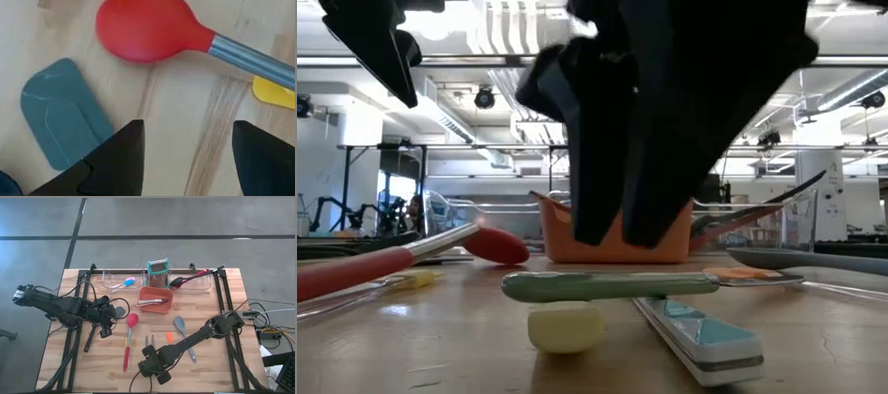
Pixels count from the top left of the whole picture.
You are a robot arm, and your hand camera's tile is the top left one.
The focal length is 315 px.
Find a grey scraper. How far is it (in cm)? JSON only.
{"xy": [66, 110], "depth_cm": 27.2}
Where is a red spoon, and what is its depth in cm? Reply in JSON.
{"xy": [149, 23], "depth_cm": 25.1}
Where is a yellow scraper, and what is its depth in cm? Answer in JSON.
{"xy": [284, 95], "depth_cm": 26.9}
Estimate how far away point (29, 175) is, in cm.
27.1
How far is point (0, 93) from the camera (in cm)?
28.2
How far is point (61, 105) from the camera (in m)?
0.274
